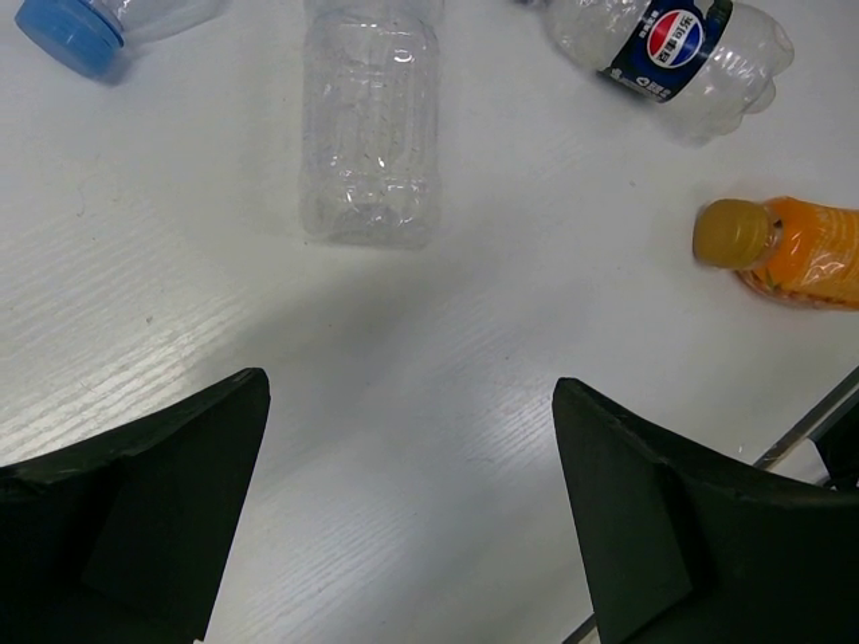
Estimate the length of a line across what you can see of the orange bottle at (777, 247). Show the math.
Actual span ≈ 5.9 cm
Edges: (774, 298), (781, 198)
Span in pixels = √((781 - 774)² + (298 - 198)²) = 100 px
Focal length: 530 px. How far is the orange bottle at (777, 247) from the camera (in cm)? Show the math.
Depth = focal length × actual span / span in pixels = 530 × 5.9 / 100 = 31.3 cm
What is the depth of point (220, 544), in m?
0.12
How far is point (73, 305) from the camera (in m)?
0.23
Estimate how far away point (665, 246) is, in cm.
32.0
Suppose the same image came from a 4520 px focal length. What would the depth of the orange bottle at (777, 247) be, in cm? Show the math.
Depth = focal length × actual span / span in pixels = 4520 × 5.9 / 100 = 266.7 cm
